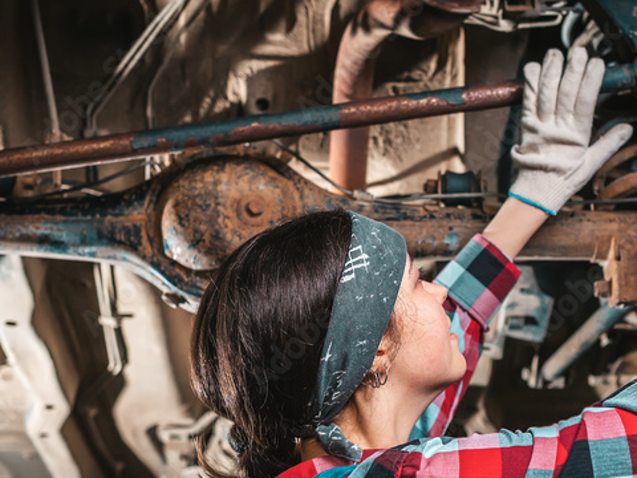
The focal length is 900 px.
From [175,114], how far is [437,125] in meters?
0.67

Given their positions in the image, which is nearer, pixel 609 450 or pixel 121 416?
pixel 609 450

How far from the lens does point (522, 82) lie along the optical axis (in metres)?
1.62

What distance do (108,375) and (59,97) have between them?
85 centimetres

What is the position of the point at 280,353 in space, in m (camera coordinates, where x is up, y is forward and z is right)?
(-0.15, 1.22, -0.05)

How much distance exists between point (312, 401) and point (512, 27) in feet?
3.98

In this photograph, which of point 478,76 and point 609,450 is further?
point 478,76

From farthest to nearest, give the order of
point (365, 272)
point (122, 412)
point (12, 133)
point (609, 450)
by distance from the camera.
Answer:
point (122, 412) > point (12, 133) > point (365, 272) > point (609, 450)

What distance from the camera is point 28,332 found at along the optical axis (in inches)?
93.1

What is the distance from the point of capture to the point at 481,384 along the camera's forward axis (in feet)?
8.44

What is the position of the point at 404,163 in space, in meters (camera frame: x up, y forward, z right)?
(0.20, 2.39, 0.23)

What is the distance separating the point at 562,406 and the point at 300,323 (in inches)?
66.7

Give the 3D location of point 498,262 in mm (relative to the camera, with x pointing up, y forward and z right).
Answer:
(-40, 1572, 319)

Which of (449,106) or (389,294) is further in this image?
(449,106)

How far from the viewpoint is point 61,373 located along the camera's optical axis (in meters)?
2.53

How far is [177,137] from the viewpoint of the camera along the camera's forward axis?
1.63m

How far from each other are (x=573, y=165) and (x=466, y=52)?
78 cm

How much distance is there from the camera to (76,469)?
2757 mm

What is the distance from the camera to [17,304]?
2295mm

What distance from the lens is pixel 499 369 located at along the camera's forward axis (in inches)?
102

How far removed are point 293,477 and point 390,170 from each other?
135 centimetres

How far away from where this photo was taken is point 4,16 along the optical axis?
198cm

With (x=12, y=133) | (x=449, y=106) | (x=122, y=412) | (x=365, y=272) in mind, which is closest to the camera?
(x=365, y=272)
